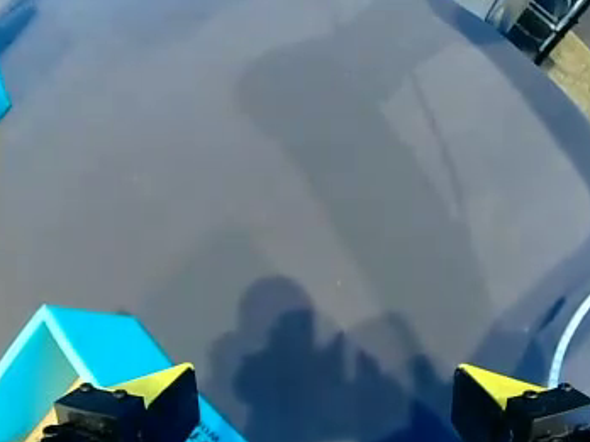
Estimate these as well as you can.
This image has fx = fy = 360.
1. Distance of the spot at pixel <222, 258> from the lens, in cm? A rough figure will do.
Maybe 35 cm.
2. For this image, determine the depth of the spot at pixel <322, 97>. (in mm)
About 403 mm from the camera.
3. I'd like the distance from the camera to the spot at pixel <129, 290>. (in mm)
Looks like 339 mm.
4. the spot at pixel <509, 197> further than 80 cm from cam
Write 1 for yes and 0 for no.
0
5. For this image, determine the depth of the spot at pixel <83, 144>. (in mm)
390 mm or so.
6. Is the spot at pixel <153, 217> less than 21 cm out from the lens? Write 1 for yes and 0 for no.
0
